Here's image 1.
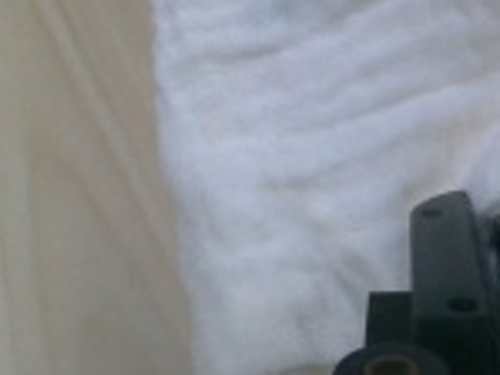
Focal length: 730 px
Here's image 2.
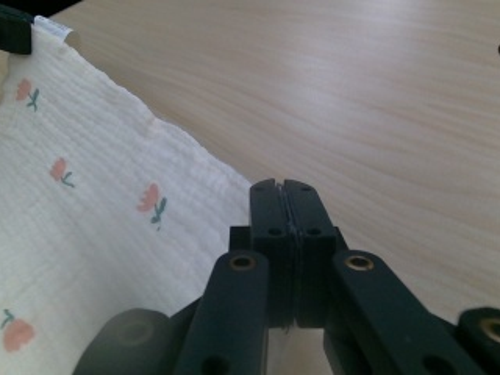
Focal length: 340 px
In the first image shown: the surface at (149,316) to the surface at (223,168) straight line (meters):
0.03
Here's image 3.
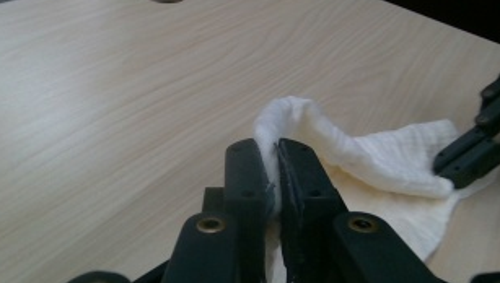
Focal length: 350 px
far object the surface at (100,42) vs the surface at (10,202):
surface at (100,42)
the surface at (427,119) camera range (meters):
0.32
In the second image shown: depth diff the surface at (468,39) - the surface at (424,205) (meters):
0.09
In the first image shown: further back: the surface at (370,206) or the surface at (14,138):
surface at (14,138)
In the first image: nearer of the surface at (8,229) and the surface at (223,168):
surface at (223,168)
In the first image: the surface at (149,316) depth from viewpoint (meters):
0.13
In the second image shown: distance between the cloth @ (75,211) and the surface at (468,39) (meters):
0.31
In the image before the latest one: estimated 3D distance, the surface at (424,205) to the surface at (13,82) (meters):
0.30
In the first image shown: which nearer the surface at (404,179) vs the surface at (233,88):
surface at (404,179)
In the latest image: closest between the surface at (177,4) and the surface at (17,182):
surface at (17,182)
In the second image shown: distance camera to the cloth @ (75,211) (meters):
0.20
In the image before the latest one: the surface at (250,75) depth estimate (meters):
0.29
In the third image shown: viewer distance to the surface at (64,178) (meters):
0.22
